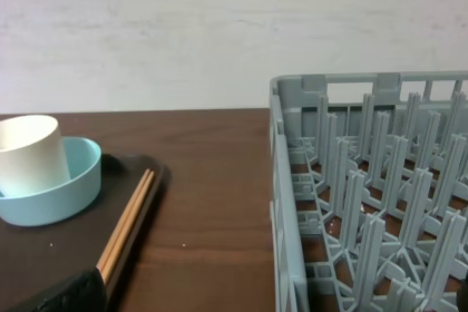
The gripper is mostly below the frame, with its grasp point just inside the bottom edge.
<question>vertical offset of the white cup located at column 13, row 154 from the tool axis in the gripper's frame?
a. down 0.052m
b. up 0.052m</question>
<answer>a.</answer>
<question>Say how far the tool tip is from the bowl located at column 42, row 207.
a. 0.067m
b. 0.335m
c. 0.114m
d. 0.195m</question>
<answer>b.</answer>
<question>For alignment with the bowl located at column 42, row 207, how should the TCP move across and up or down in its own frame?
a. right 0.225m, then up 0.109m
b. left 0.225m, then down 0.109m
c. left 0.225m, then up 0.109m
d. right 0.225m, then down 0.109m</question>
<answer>b.</answer>
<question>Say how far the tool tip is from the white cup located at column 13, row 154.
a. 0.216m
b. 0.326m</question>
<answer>b.</answer>
